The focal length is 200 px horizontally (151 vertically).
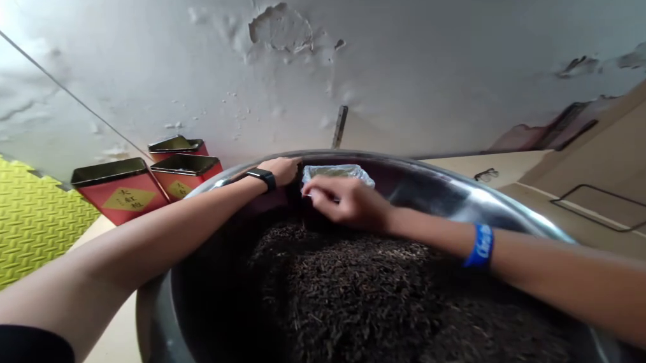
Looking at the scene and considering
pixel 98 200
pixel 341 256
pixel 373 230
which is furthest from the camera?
pixel 98 200

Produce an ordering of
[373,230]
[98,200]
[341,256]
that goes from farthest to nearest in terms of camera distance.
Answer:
1. [98,200]
2. [341,256]
3. [373,230]

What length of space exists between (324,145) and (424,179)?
38.3 cm

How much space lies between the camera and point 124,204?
0.41 meters

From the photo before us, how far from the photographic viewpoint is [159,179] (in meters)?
0.44

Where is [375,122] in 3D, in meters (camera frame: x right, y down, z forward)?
(0.195, -0.295, 0.763)

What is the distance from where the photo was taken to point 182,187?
0.45 meters

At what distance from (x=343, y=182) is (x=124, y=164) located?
22.39 inches

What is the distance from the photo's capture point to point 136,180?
401 millimetres

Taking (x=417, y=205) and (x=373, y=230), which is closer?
(x=373, y=230)

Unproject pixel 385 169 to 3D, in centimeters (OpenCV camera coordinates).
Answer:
(16.1, -4.3, 54.8)

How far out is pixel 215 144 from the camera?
0.64 meters

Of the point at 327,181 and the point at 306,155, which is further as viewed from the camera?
the point at 306,155

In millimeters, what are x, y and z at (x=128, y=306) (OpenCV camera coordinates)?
(-183, 156, 175)

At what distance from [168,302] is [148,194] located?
0.38 m

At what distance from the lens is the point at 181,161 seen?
487 millimetres

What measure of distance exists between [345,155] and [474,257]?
1.238ft

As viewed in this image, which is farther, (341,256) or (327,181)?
(341,256)

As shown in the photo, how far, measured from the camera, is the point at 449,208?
0.47m

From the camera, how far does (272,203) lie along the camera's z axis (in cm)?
54.5

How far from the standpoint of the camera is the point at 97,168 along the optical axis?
424 millimetres

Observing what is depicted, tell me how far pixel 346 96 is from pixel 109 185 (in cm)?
70.1

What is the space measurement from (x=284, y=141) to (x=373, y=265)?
55.6cm
